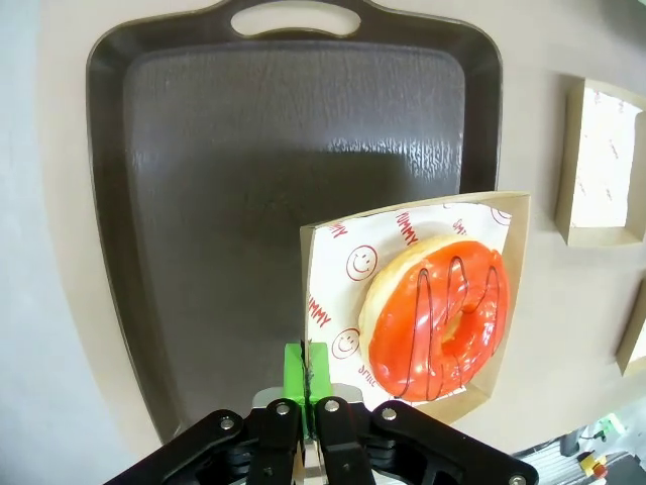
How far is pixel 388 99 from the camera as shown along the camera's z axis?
0.791 feet

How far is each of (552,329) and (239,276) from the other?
0.326 meters

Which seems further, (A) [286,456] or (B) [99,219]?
(B) [99,219]

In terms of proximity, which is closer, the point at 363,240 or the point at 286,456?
the point at 286,456

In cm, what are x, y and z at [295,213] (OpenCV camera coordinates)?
(-2.0, -2.4, 26.3)

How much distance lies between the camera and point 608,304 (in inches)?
13.29

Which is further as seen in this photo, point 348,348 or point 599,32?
point 599,32

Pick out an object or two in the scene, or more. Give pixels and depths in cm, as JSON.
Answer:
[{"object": "box", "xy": [328, 303], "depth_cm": 15.2}, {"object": "red donut", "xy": [439, 317], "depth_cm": 15.1}]

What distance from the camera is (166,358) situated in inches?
11.62

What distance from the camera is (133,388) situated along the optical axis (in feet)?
1.005

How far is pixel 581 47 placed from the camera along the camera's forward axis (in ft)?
0.774

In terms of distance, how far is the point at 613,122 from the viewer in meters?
0.261

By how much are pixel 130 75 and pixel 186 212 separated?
0.364 feet

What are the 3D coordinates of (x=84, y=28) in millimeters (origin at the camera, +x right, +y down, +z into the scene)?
(-181, -166, 199)

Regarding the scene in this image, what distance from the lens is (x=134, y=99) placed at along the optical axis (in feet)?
0.730

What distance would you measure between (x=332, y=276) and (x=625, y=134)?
1.147 ft

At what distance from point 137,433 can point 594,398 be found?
610 millimetres

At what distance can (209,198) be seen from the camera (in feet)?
0.829
